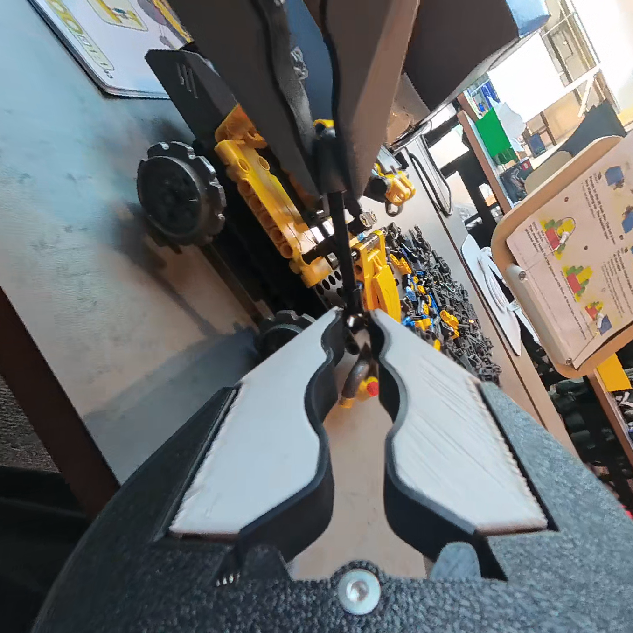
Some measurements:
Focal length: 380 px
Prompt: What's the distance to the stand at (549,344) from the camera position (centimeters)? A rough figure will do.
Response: 57

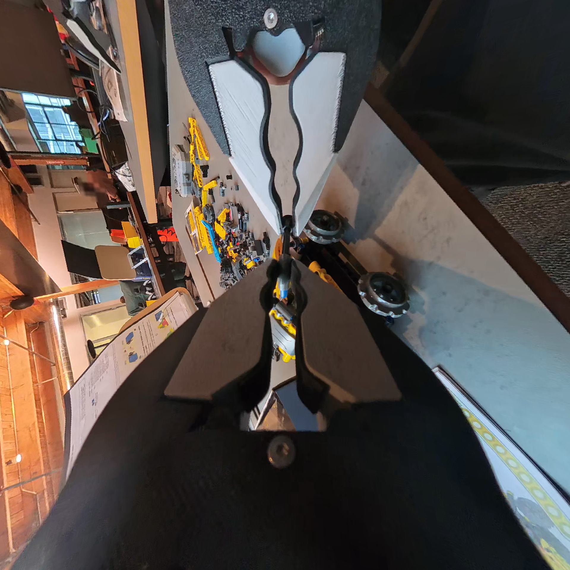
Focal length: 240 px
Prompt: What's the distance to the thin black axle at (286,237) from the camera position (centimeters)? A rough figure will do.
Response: 16

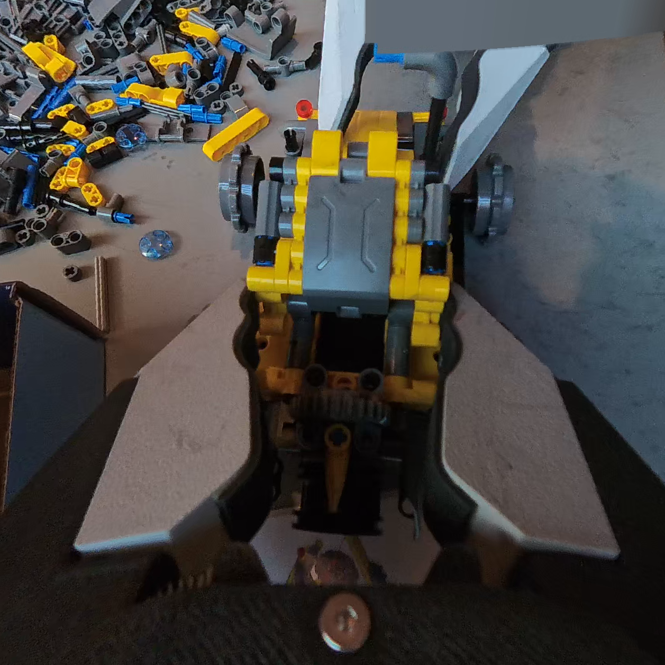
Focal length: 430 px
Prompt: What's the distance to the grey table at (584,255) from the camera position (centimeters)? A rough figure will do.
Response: 20

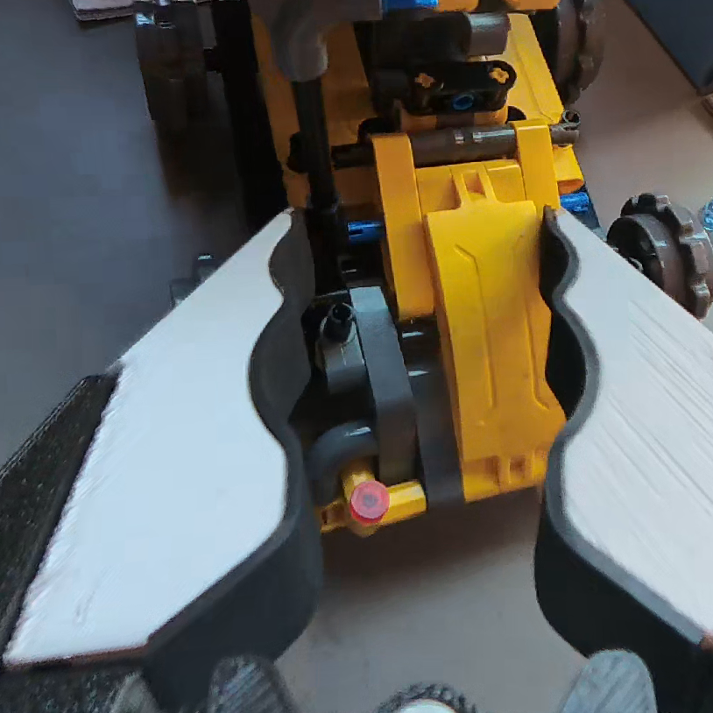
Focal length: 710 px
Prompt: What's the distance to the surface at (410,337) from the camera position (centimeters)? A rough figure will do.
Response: 14

